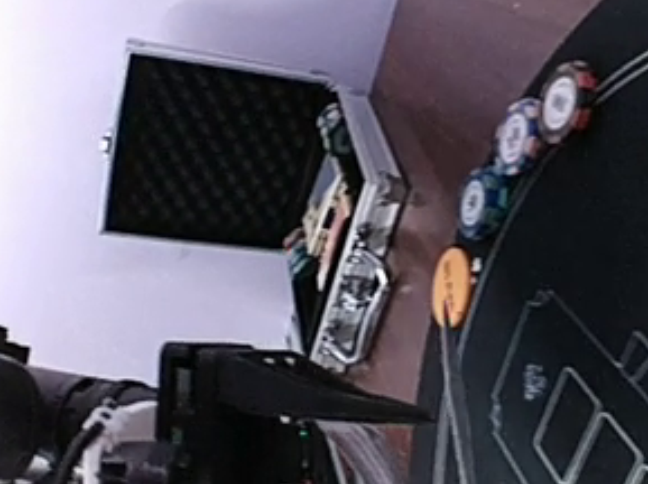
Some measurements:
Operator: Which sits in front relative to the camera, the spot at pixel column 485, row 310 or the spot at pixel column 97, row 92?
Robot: the spot at pixel column 485, row 310
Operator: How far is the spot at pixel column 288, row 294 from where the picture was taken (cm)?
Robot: roughly 89.0 cm
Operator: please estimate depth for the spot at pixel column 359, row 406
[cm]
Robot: roughly 28.5 cm
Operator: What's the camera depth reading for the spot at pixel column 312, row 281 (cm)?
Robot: roughly 72.6 cm
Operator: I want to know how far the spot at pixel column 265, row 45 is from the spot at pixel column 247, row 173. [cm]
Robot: roughly 13.2 cm
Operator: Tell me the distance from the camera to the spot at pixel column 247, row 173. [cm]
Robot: roughly 78.5 cm
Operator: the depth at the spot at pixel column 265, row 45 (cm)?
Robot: roughly 76.1 cm
